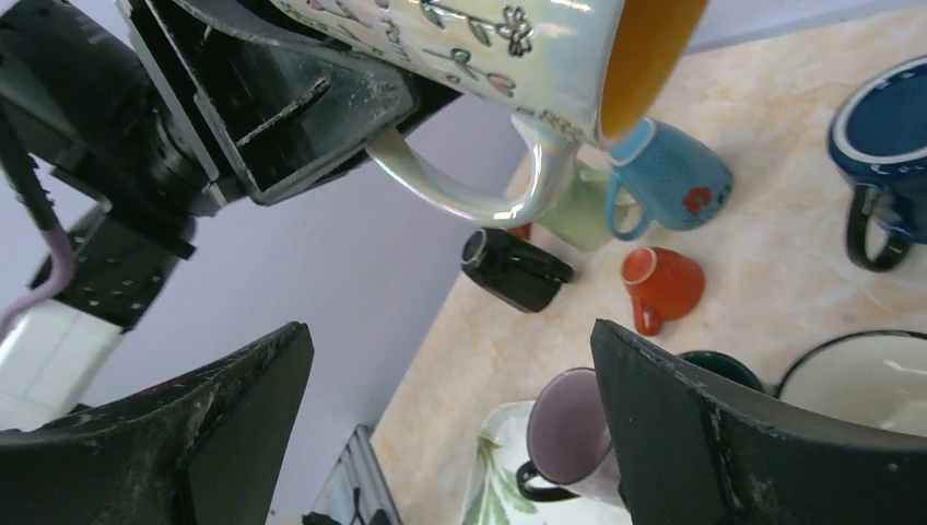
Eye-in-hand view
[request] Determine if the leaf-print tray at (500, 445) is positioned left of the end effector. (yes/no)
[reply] No
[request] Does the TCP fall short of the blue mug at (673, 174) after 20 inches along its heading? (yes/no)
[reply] No
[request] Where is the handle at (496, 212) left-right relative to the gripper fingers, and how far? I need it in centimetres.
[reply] Right 1.5 centimetres
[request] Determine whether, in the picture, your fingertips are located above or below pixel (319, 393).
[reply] Above
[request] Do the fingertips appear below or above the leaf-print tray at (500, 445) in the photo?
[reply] Above
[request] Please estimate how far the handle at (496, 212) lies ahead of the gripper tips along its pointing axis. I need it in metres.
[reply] Around 0.032 metres
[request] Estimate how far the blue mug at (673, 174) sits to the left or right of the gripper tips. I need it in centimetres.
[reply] Right 19.1 centimetres
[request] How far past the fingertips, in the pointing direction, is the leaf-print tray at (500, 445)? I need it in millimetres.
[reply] Around 110 millimetres
